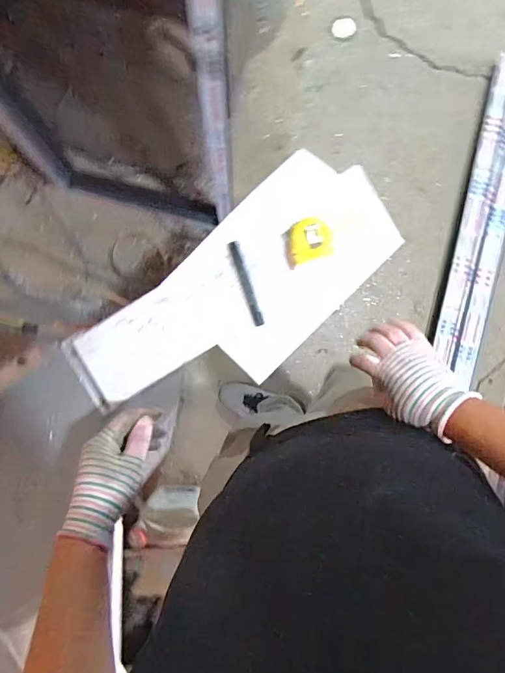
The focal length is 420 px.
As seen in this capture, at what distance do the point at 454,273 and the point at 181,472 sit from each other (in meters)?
1.073

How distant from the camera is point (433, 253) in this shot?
1401 mm

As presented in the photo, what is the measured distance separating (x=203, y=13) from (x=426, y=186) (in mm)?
1009

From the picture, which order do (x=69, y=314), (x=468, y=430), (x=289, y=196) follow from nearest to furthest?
(x=468, y=430)
(x=289, y=196)
(x=69, y=314)

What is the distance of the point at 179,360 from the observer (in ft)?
2.084

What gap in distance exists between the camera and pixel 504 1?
4.705ft

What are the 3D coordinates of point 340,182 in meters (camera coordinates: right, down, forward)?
(0.126, -0.220, 0.605)

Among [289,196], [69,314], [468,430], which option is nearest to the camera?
[468,430]

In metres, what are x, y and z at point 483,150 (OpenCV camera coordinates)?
(0.707, -0.569, 1.295)

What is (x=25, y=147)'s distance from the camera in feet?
4.100

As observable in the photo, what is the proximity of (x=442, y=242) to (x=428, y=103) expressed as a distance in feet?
1.412

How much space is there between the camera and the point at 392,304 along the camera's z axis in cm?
137.5

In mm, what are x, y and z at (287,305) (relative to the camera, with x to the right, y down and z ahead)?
(51, -45, 615)

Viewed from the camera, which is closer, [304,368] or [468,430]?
[468,430]

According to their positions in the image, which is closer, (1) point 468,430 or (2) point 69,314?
(1) point 468,430

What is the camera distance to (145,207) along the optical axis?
144.6 centimetres

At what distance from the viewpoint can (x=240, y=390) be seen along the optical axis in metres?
1.336

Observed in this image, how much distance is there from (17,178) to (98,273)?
370mm

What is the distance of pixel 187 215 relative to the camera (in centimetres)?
139.8

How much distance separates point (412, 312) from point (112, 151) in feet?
3.598

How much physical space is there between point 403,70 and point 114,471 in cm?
144.8

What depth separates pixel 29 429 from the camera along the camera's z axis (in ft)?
2.064
